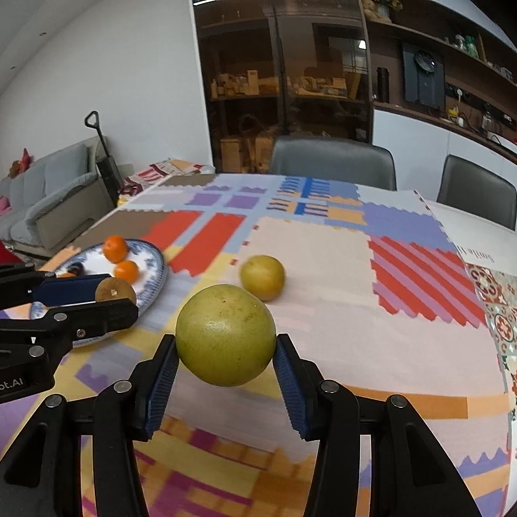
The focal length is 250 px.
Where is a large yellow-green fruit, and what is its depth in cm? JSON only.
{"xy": [225, 335], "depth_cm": 9.3}
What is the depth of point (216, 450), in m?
0.150
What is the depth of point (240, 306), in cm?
9.9
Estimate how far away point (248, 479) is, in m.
0.129
